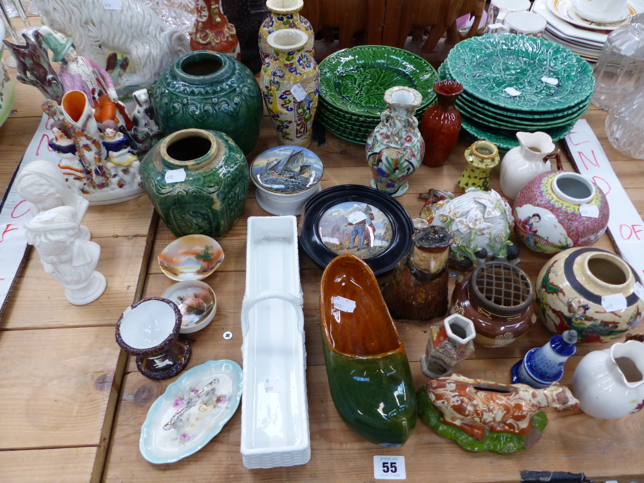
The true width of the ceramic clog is 8.5 centimeters.
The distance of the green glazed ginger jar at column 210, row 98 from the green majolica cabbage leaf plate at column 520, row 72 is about 50.6 centimeters.
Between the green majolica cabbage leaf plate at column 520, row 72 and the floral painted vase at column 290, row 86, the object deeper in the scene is the green majolica cabbage leaf plate.
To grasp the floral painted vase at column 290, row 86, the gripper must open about 8.2 centimeters.
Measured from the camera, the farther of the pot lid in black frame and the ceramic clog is the pot lid in black frame.
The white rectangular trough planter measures 7.2 centimeters across.
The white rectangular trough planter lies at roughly 64.7 centimeters from the camera.
